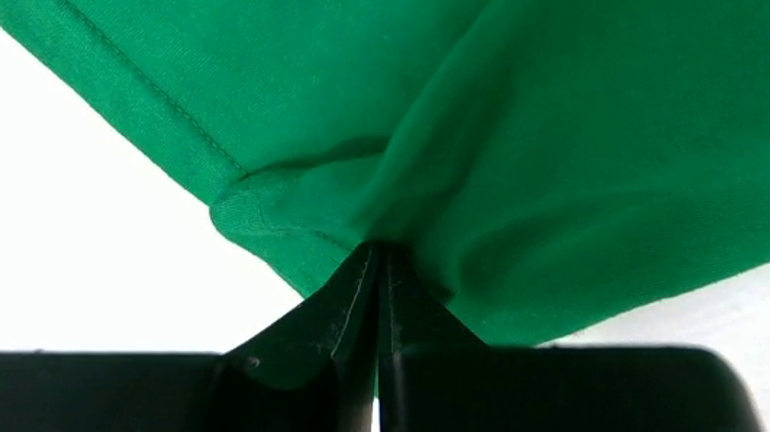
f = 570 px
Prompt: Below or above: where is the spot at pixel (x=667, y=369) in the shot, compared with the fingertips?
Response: In the shot, the spot at pixel (x=667, y=369) is below the fingertips.

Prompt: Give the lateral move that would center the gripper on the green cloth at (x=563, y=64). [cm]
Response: The arm's lateral step to align the jaws with the green cloth is 4 centimeters to the right.

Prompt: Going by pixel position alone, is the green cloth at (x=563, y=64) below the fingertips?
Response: No.

